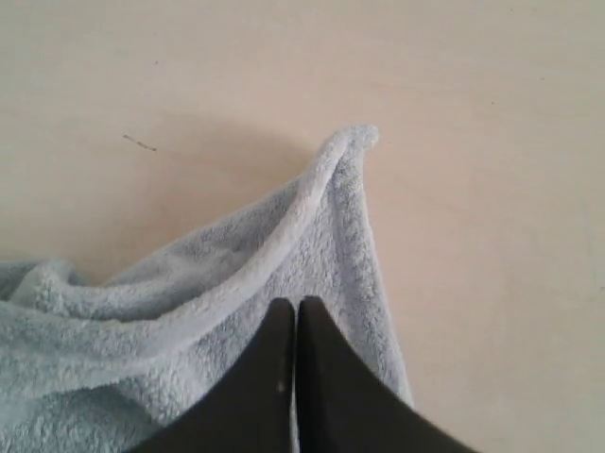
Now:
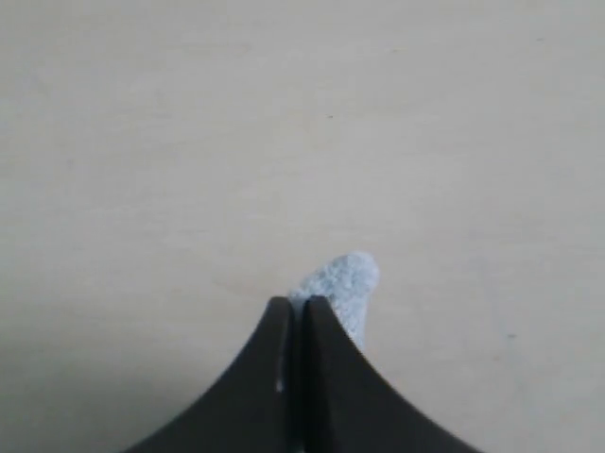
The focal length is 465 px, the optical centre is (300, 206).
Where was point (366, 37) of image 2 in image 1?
[532, 65]
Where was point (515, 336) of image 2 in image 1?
[603, 287]
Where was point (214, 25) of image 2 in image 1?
[430, 25]
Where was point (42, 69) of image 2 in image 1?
[311, 13]
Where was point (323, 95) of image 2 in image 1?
[495, 89]
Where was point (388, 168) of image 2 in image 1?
[532, 148]
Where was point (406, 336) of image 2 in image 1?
[523, 259]
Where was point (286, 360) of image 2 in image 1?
on the gripper
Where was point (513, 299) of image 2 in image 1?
out of view
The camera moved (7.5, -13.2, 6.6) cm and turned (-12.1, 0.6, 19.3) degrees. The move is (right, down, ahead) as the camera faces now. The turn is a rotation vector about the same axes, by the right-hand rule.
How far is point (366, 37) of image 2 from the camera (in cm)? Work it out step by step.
Match in image 1: (532, 65)
Lens distortion: small
Without the rotation = (532, 65) rotated by (12.1, -0.6, -19.3) degrees = (468, -128)
Disparity in y = -128 - 37 = -165 px
Pixels from centre = -128 - 206 = -334 px
Depth = (focal length × move down - pixels from centre × move ahead) / disparity = (465 × (-13.2) - (-334) × 6.6) / (-165) = (-6138 - (-2204.4)) / (-165) = -3933.6 / (-165) = 23.8 cm
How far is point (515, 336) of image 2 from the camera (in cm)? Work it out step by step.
Match in image 1: (603, 287)
Lens distortion: small
Without the rotation = (603, 287) rotated by (12.1, -0.6, -19.3) degrees = (592, 86)
Disparity in y = 86 - 336 = -250 px
Pixels from centre = 86 - 206 = -120 px
Depth = (focal length × move down - pixels from centre × move ahead) / disparity = (465 × (-13.2) - (-120) × 6.6) / (-250) = (-6138 - (-792)) / (-250) = -5346 / (-250) = 21.4 cm
